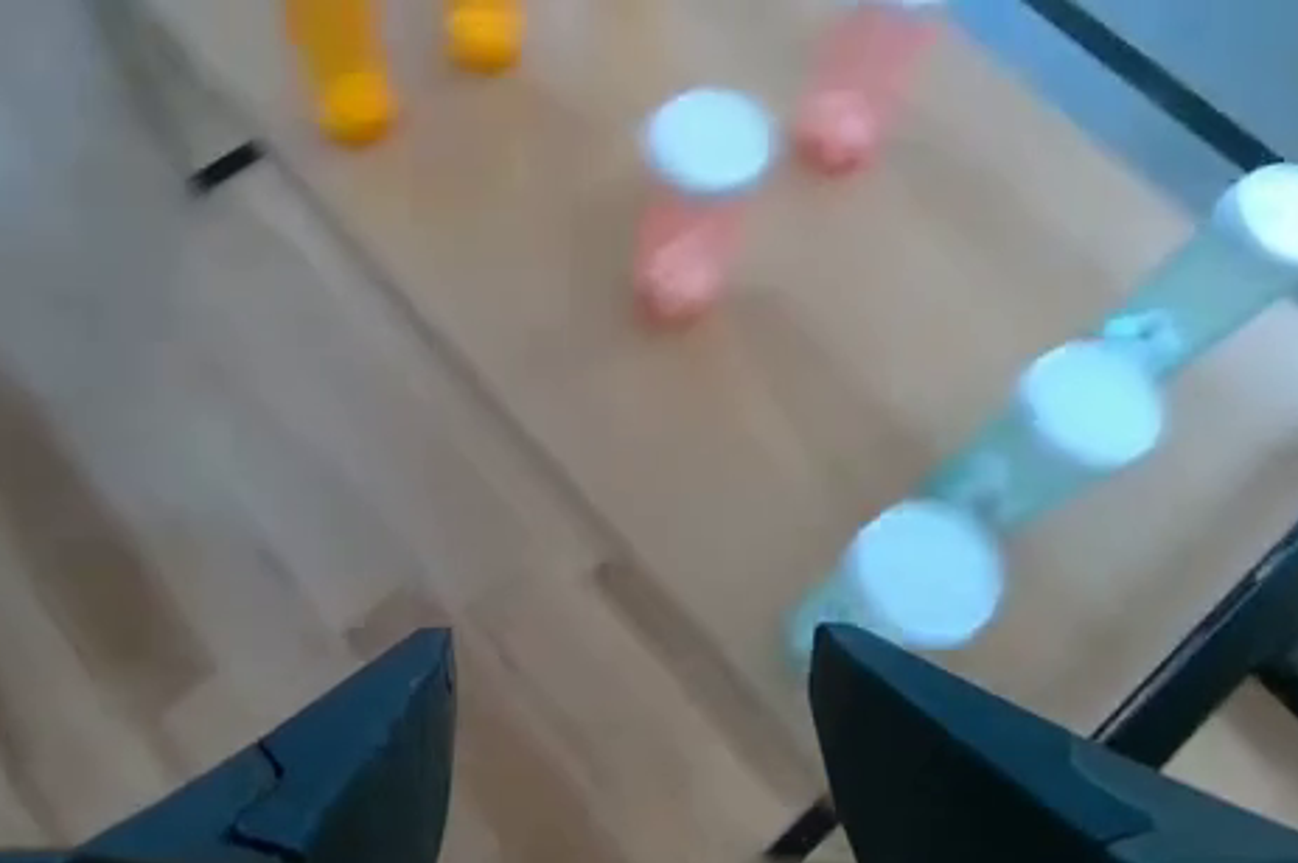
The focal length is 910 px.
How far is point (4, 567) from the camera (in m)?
0.374
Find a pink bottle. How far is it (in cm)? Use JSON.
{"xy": [853, 43], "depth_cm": 22.7}
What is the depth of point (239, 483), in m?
0.389
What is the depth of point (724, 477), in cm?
23.6
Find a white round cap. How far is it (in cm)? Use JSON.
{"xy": [707, 130], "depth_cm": 19.7}
